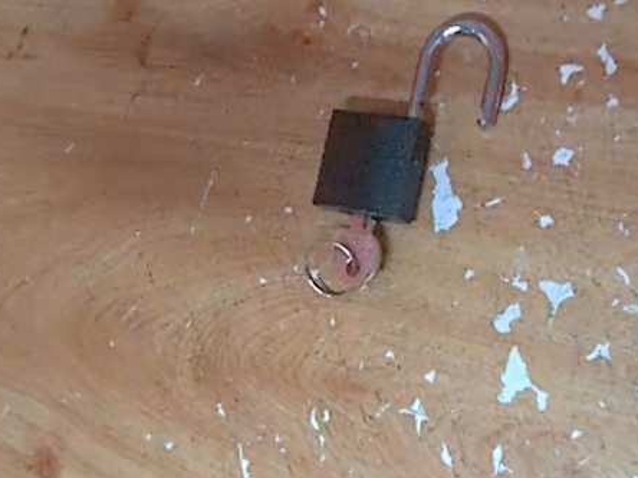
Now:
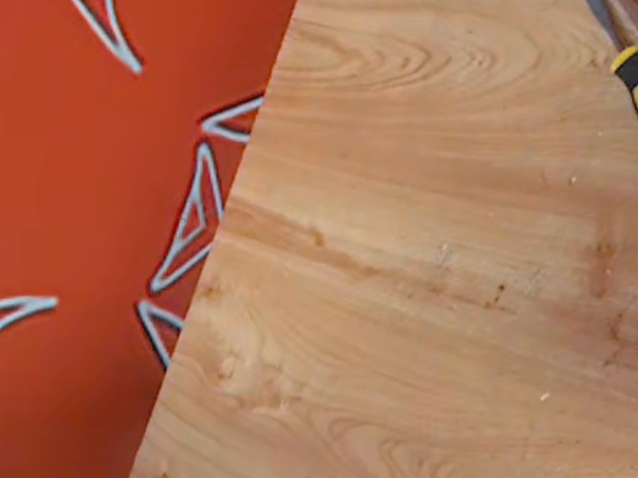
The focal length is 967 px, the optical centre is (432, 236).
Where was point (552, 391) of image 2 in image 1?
[76, 139]
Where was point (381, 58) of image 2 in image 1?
out of view
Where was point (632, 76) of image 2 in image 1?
out of view
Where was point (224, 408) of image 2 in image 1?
out of view
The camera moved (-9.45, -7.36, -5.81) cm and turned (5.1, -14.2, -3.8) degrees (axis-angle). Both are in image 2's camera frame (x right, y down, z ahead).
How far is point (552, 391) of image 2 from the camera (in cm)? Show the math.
In image 1: (76, 139)
Lens distortion: small, but non-square pixels can throw off triangulation
Estimated depth ≈ 44.7 cm
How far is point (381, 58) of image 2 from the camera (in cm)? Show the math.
In image 1: out of view, so can't triangulate
Estimated depth ≈ 60.8 cm
